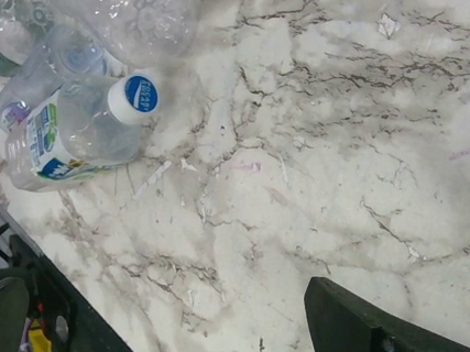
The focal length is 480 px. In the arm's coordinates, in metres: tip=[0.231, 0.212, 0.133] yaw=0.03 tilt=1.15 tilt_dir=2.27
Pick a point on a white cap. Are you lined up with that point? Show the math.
White cap: at (134, 94)
Spot straight below the gripper: (381, 252)
Offset right in the image ≈ -0.149 m
Offset up in the image ≈ 0.092 m
Image right, in the arm's axes = (cos(yaw), sin(yaw)) = (cos(0.03), sin(0.03)) = (1.000, 0.030)
Image up, in the arm's axes = (-sin(yaw), cos(yaw)) = (-0.030, 1.000)
Move = offset right × image right + offset up × image up = -0.149 × (1.000, 0.030) + 0.092 × (-0.030, 1.000) = (-0.152, 0.088) m
New position = tip + move = (0.231, 0.212) + (-0.152, 0.088) = (0.079, 0.300) m
Length of the move = √((-0.152)² + 0.088²) = 0.176 m
Lined up (within 0.02 m)? 0.176 ≥ 0.02, so no
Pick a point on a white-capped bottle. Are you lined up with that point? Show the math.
White-capped bottle: at (79, 135)
Spot straight below the gripper: (381, 252)
Offset right in the image ≈ -0.191 m
Offset up in the image ≈ 0.068 m
Image right, in the arm's axes = (cos(yaw), sin(yaw)) = (cos(0.03), sin(0.03)) = (1.000, 0.030)
Image up, in the arm's axes = (-sin(yaw), cos(yaw)) = (-0.030, 1.000)
Move = offset right × image right + offset up × image up = -0.191 × (1.000, 0.030) + 0.068 × (-0.030, 1.000) = (-0.193, 0.062) m
New position = tip + move = (0.231, 0.212) + (-0.193, 0.062) = (0.038, 0.274) m
Length of the move = √((-0.193)² + 0.062²) = 0.203 m
Lined up (within 0.02 m)? 0.203 ≥ 0.02, so no
